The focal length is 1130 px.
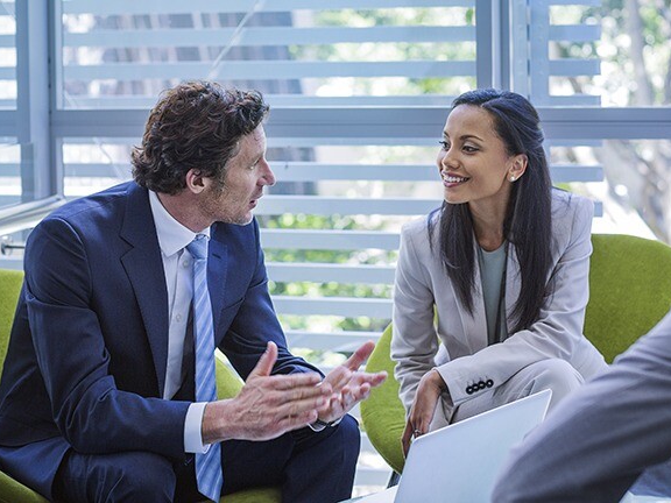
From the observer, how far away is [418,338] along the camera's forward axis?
277 cm

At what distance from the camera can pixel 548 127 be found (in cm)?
342

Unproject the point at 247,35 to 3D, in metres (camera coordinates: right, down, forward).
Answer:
(-0.28, -0.69, 3.63)

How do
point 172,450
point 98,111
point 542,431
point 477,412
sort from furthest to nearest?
point 98,111 > point 477,412 > point 172,450 > point 542,431

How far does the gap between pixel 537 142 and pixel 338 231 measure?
0.97 m

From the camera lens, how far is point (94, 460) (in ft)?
6.97

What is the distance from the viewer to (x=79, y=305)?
2209 millimetres

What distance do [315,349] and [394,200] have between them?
1.82ft

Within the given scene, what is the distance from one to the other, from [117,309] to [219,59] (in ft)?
5.17

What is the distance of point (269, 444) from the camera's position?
2.33 meters

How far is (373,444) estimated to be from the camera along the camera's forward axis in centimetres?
278

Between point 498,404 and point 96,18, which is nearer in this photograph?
point 498,404

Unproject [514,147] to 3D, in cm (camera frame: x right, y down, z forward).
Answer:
(44, -26, 281)

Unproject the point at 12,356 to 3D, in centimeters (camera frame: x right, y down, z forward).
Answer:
(-65, 21, 230)

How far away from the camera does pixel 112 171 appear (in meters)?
3.79

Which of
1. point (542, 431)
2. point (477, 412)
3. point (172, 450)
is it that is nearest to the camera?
point (542, 431)

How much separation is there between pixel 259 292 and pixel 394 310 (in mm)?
380

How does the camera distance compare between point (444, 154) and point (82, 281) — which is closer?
point (82, 281)

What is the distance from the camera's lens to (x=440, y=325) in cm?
279

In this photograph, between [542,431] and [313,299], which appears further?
[313,299]

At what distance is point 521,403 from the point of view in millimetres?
1905

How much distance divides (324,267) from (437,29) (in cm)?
84

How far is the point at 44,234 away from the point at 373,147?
5.16 ft
